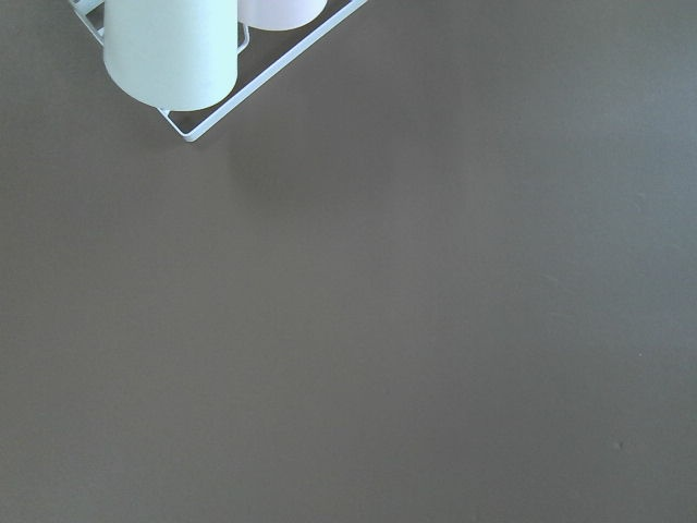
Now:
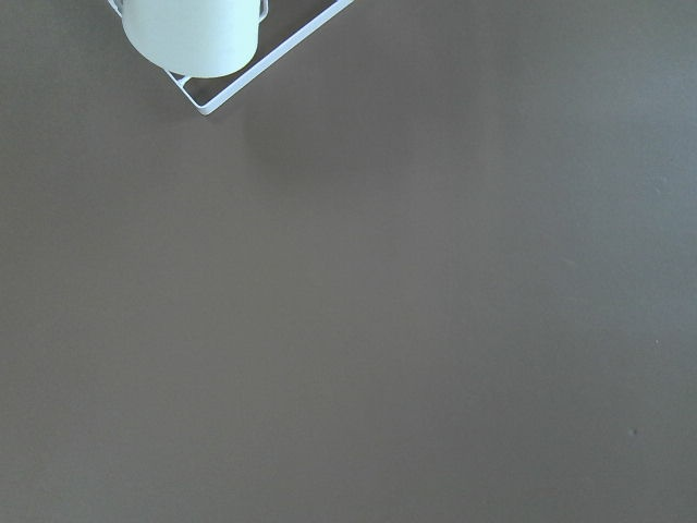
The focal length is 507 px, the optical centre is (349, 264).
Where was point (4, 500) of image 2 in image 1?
out of view
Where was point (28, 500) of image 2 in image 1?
out of view
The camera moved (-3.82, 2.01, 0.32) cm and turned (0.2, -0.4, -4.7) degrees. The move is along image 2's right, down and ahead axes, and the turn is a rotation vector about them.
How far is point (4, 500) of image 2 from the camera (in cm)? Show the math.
In image 1: out of view, so can't triangulate
Depth ≈ 31.8 cm
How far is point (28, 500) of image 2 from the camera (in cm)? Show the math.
In image 1: out of view, so can't triangulate
Depth ≈ 31.9 cm
